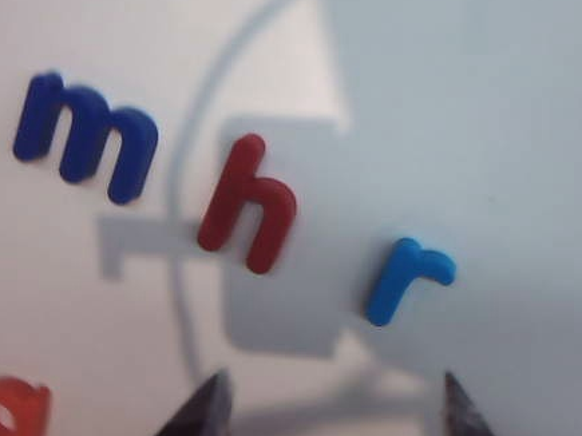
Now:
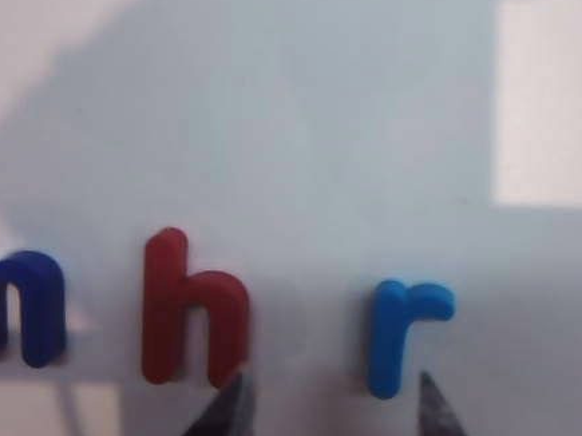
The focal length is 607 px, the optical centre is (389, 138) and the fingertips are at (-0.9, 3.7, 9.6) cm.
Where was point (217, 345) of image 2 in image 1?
[262, 238]
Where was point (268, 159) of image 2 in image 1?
[347, 109]
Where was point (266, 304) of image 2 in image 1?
[309, 220]
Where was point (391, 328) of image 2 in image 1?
[398, 276]
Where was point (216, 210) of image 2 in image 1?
[293, 134]
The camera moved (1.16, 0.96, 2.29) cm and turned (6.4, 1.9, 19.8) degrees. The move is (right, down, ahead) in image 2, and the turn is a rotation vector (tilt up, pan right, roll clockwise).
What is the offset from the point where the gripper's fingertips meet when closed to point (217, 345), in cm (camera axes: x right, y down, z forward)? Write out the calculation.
Match in image 1: (262, 238)
Lens distortion: small
With the camera's turn undone = (262, 238) rotated by (-6.4, -1.9, -19.8) degrees = (292, 351)
Shift in x = 292 − 217 = 75 px
Pixels from centre = 292 − 389 = -97 px
Depth = (focal length × move right − pixels from centre × move ahead) / shift = (607 × 1.16 − (-97) × 2.29) / 75 = (704.12 − (-222.13)) / 75 = 926.25 / 75 = 12.3 cm
Right of the camera = (x − centre x) × depth / focal length = (217 − 389) × 12.3 / 607 = -3.5 cm
Down from the camera = (y − centre y) × depth / focal length = (345 − 138) × 12.3 / 607 = 4.2 cm
From the fingertips = (right, down, depth) − fingertips = (-3.5, 4.2, 12.3) − (-0.9, 3.7, 9.6) = (-2.6, 0.5, 2.7) cm
Would closing now pinch that exact spot? no
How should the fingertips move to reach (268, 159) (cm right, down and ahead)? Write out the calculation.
Match in image 1: (347, 109)
Lens distortion: small
With the camera's turn undone = (347, 109) rotated by (-6.4, -1.9, -19.8) degrees = (331, 195)
Shift in x = 331 − 268 = 63 px
Pixels from centre = 331 − 389 = -58 px
Depth = (focal length × move right − pixels from centre × move ahead) / shift = (607 × 1.16 − (-58) × 2.29) / 63 = (704.12 − (-132.82)) / 63 = 836.94 / 63 = 13.3 cm
Right of the camera = (x − centre x) × depth / focal length = (268 − 389) × 13.3 / 607 = -2.7 cm
Down from the camera = (y − centre y) × depth / focal length = (159 − 138) × 13.3 / 607 = 0.5 cm
From the fingertips = (right, down, depth) − fingertips = (-2.7, 0.5, 13.3) − (-0.9, 3.7, 9.6) = (-1.8, -3.2, 3.7) cm
Would closing now pinch that exact spot? no
